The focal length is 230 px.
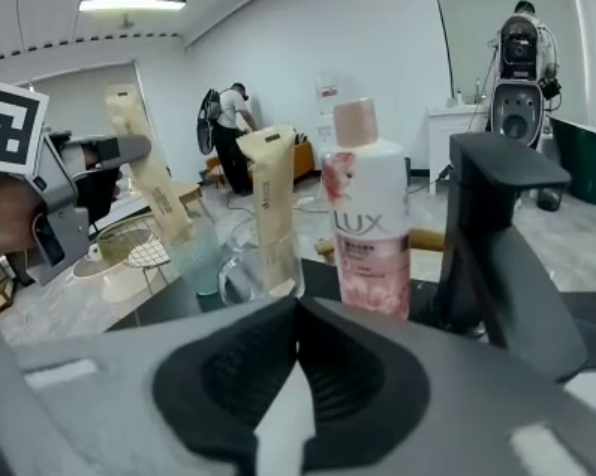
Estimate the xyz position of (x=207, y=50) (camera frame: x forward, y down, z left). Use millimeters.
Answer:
(2935, -3226, 1650)

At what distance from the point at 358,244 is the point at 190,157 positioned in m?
4.588

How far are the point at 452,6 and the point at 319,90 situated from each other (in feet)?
5.648

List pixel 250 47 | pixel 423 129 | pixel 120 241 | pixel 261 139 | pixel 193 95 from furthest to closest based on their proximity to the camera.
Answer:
1. pixel 193 95
2. pixel 250 47
3. pixel 423 129
4. pixel 120 241
5. pixel 261 139

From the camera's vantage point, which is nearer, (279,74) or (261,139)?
(261,139)

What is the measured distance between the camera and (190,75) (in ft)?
11.043

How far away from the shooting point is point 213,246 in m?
0.316

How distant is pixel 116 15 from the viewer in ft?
5.101

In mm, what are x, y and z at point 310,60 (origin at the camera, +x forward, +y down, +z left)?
(2256, -2193, -161)

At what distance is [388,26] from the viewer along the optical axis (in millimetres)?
1610

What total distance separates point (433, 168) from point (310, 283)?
2.097 m

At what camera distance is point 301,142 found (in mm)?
2877

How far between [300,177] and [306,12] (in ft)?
7.362

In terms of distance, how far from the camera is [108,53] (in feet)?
7.130

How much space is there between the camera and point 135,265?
1027 mm

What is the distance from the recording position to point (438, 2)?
1.231 m

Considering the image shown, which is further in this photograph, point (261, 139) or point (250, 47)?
point (250, 47)

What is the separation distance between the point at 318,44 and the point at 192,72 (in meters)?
2.782

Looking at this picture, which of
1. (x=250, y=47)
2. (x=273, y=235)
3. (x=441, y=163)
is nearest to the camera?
(x=273, y=235)

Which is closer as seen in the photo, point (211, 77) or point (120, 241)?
point (120, 241)

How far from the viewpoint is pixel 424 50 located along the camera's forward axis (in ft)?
5.239

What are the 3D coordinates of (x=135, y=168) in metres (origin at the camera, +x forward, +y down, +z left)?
(0.219, -0.072, 0.189)

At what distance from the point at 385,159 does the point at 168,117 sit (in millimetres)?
4552
